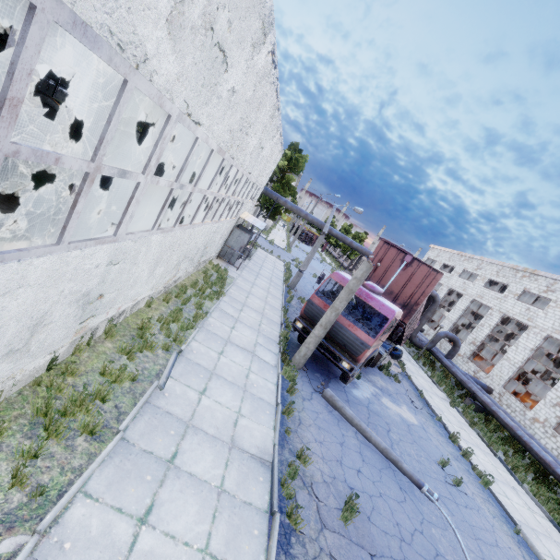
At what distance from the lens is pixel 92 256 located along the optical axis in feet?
15.4

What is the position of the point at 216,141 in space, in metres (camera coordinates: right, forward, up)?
(-1.54, 7.06, 3.34)

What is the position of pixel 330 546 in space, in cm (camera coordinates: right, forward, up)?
(93, 549, -489)

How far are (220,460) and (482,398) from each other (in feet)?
64.6

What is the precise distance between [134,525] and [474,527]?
9375 millimetres

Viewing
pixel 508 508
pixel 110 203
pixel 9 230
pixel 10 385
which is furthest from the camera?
pixel 110 203

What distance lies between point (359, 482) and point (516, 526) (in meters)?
6.59

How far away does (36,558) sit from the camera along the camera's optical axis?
3.34m

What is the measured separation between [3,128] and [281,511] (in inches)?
268

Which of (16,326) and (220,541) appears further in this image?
(220,541)

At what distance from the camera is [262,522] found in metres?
5.17

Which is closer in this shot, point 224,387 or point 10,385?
point 10,385

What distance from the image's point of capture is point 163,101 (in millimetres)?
4237

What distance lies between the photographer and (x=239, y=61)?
5.79 metres

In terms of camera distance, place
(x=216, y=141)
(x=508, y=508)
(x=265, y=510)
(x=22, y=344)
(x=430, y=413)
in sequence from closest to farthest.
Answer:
1. (x=22, y=344)
2. (x=265, y=510)
3. (x=216, y=141)
4. (x=508, y=508)
5. (x=430, y=413)

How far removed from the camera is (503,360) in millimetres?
24214

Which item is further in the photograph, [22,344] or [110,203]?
[110,203]

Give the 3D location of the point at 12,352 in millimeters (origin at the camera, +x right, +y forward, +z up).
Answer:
(-3779, 4125, -1029)

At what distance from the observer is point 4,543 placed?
330cm

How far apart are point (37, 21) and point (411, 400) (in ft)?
55.9

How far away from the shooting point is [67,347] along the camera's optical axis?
569 centimetres

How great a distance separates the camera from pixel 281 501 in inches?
226

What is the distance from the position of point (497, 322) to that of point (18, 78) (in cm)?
3303
